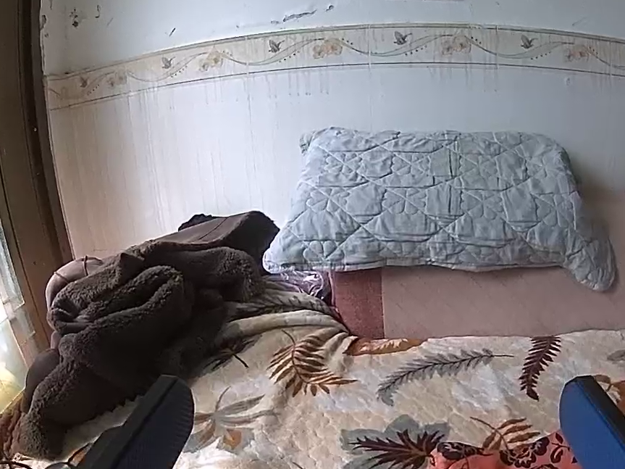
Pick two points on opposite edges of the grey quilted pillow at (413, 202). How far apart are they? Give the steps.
True size ≈ 53.9 cm
Opposite edges: (294, 195), (586, 213)
Apparent size = sqrt((586 - 294)^2 + (213 - 195)^2) = 293 px
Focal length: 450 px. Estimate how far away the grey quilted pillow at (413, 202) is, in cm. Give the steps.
Depth = focal length * true size / apparent size = 450 * 53.9 / 293 = 82.8 cm
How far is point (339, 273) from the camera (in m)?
0.862
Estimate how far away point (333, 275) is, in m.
0.880
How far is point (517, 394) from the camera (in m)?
0.642
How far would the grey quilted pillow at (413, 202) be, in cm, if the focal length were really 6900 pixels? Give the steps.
Depth = focal length * true size / apparent size = 6900 * 53.9 / 293 = 1269.3 cm
